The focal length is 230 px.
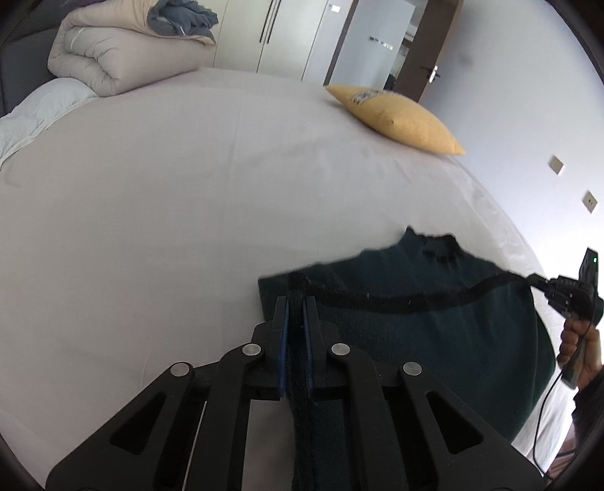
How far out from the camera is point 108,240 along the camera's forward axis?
7.52 inches

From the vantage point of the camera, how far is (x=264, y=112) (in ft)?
1.737

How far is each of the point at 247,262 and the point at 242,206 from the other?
8.4 centimetres

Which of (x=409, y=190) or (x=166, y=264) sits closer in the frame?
(x=166, y=264)

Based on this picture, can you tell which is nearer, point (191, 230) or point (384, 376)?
point (384, 376)

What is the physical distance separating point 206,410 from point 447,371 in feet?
0.685

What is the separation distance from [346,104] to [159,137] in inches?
23.56

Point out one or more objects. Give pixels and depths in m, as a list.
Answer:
- dark green sweater (434, 328): 0.183 m
- bed (188, 196): 0.269 m

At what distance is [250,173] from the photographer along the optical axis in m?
0.332

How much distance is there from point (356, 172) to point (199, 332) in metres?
0.358

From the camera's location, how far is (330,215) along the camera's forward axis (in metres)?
0.301

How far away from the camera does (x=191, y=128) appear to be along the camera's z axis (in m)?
0.399

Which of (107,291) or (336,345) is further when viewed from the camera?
(107,291)

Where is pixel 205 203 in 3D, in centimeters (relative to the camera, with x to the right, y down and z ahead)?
(-11.0, -5.1, 26.7)

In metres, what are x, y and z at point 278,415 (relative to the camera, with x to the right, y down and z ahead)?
(-0.013, 0.125, 0.137)

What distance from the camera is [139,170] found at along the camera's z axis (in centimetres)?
27.6

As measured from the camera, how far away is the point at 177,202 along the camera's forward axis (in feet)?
0.841

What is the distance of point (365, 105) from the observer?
23.59 inches
